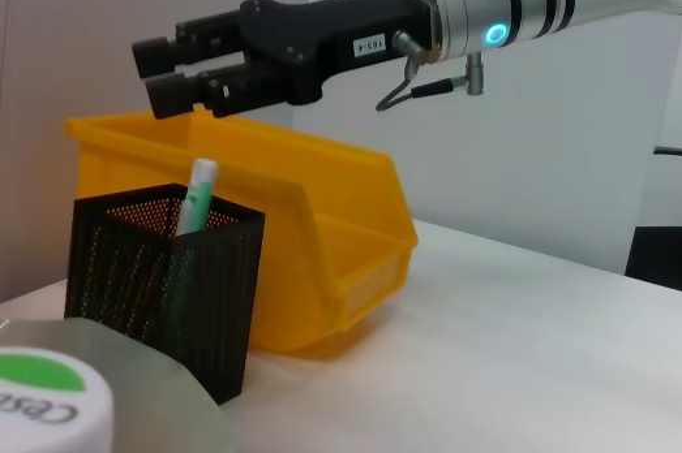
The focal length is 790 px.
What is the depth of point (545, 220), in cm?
86.9
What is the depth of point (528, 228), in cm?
87.5
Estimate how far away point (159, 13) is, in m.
0.661
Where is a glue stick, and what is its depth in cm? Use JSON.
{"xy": [200, 197], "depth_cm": 43.2}
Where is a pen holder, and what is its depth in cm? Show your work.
Location: (162, 284)
Opposite edges: (68, 274), (253, 302)
Span in the image = √((253 − 68)² + (302 − 274)²) = 187 px
Physical span ≈ 9.6 cm
Distance from the camera = focal length × physical span ÷ span in the image = 790 × 9.6 ÷ 187 = 40.6 cm
